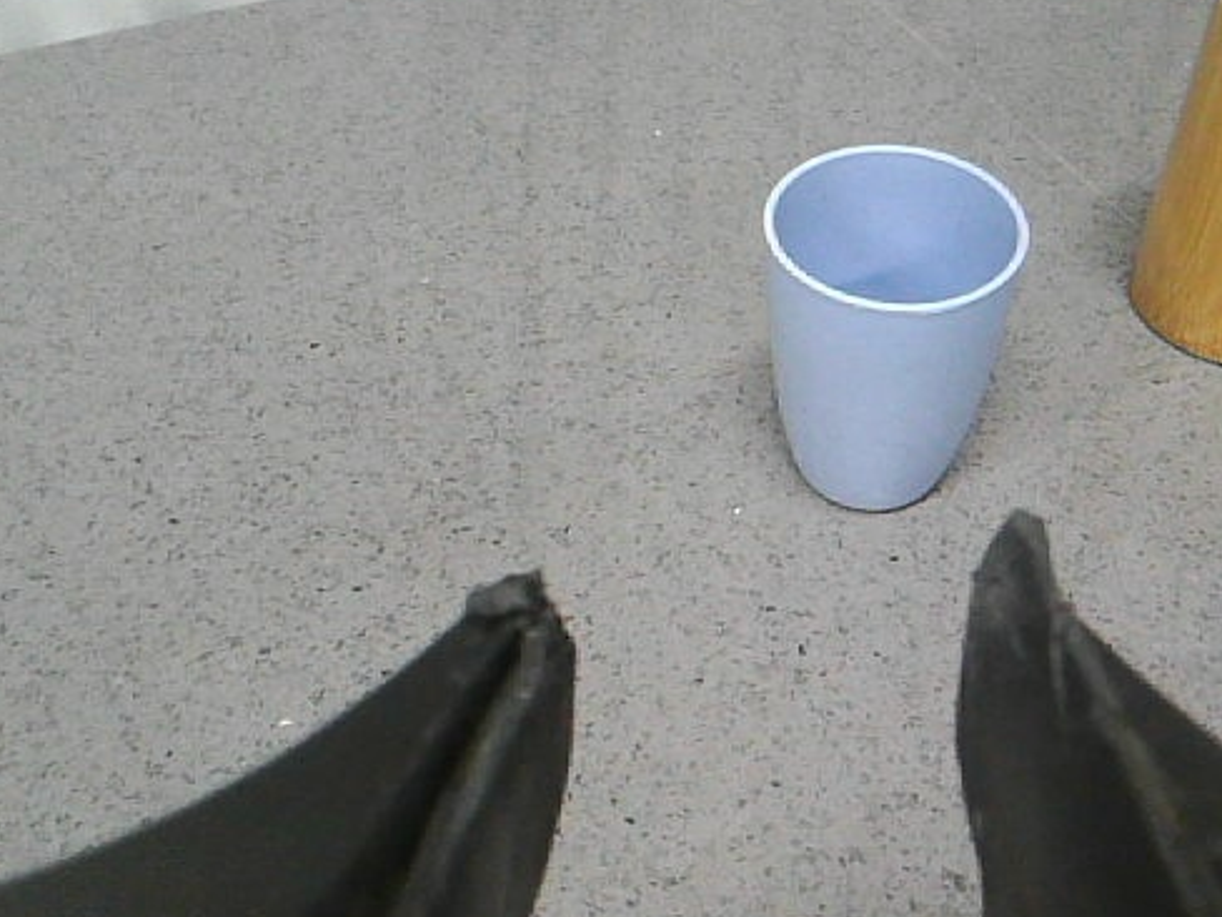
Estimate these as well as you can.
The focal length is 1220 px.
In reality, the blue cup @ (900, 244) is 68 millimeters wide.
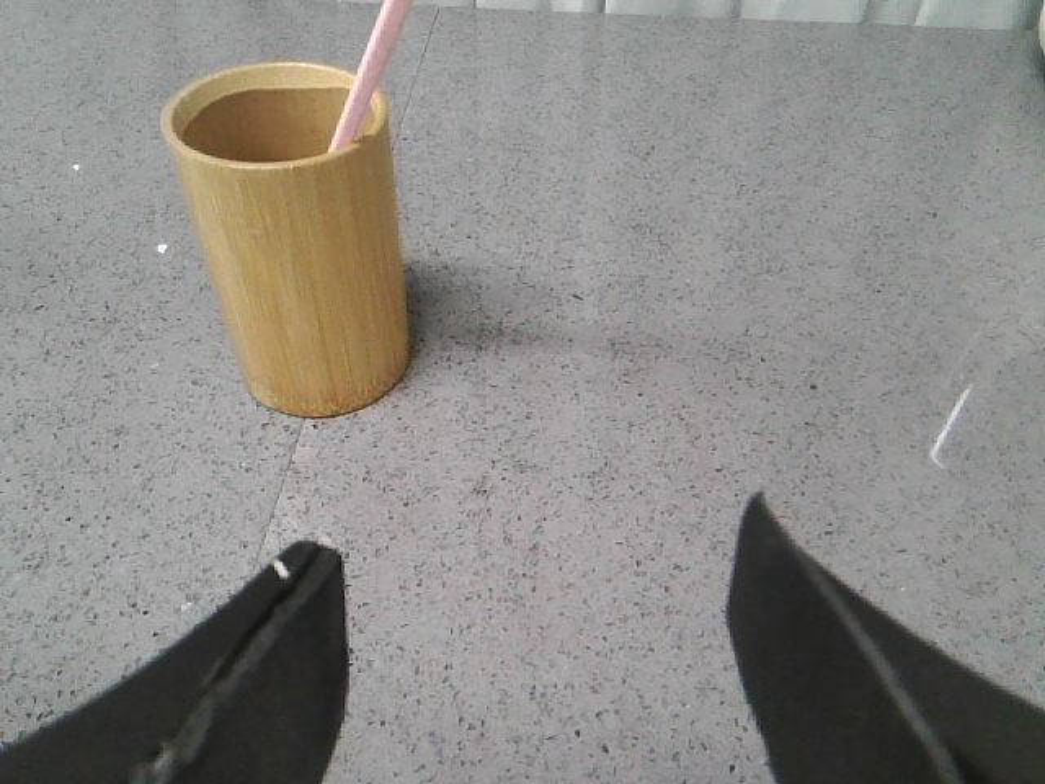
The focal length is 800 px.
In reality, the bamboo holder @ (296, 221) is 77 millimeters wide.
